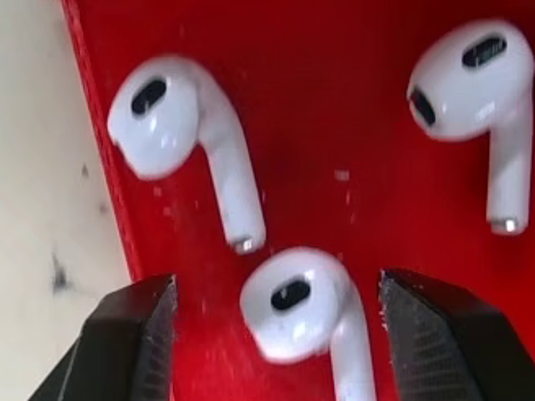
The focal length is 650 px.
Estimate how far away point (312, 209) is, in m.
0.11
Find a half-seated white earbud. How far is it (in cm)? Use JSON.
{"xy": [170, 108], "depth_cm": 9.5}
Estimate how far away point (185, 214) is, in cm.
11.4
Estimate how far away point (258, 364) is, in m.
0.12
